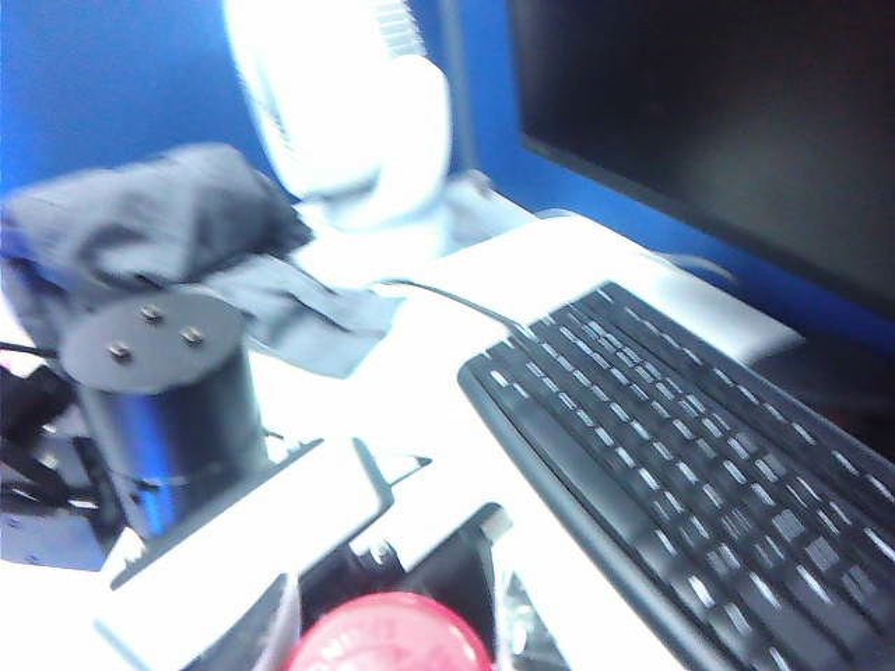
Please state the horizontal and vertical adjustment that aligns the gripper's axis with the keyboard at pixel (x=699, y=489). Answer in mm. right 138 mm, down 173 mm
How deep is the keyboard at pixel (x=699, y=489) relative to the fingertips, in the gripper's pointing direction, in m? 0.193 m
